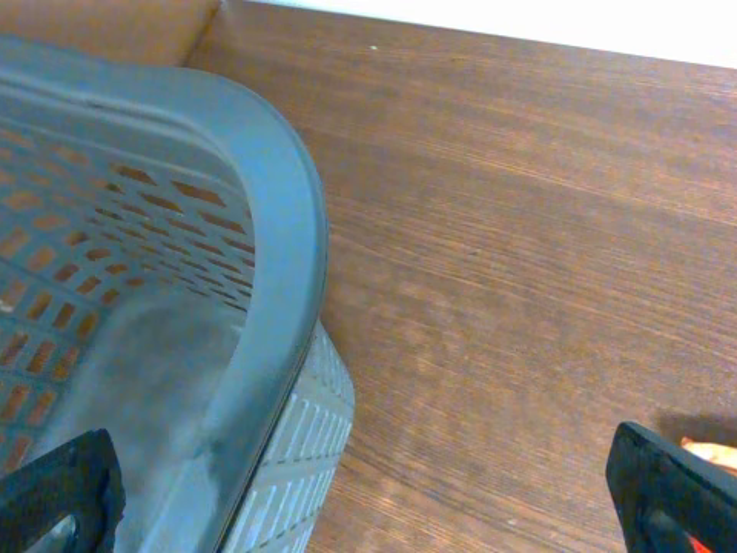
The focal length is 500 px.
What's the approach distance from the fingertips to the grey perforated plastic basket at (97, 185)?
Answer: 16.8 cm.
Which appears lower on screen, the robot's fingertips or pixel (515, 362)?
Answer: The robot's fingertips.
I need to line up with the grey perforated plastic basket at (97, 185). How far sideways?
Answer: 13.3 cm to the left.
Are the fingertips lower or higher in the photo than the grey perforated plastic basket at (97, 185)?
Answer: Lower.
